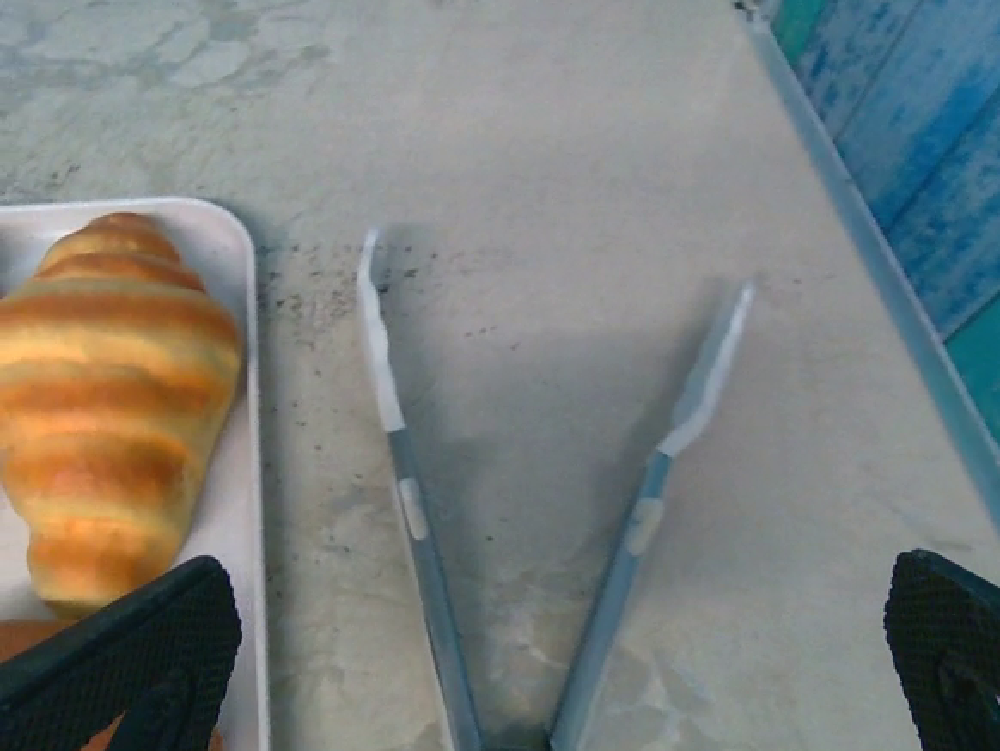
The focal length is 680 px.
Looking down the gripper's axis, how far ahead of the tips is the croissant at 121,351, in inches? Return JSON. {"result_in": 4.4}
Would the gripper have to move left or right to meet the croissant at 121,351? Return JSON. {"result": "left"}
